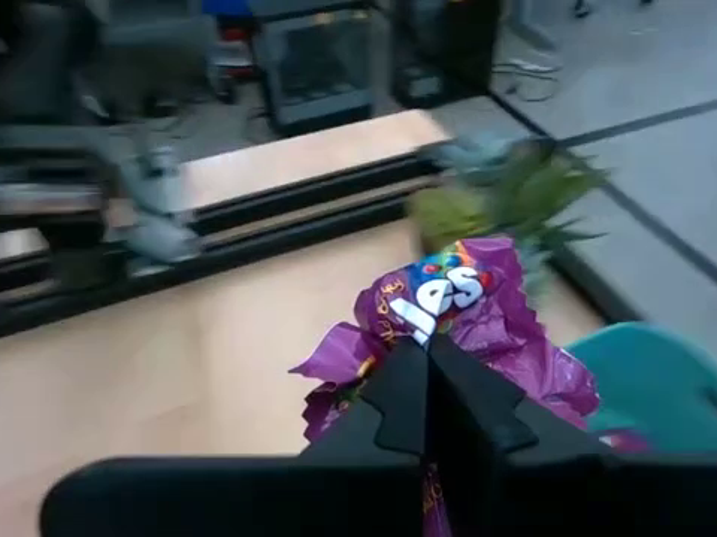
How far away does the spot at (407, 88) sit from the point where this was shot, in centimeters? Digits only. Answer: 238
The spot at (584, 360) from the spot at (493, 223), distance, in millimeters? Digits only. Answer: 118
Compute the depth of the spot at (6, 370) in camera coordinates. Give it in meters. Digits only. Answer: 0.37
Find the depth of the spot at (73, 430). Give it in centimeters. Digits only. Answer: 33
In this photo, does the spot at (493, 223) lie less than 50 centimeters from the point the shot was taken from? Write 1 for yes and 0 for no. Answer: 1
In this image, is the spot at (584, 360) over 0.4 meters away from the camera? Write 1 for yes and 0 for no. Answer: 0
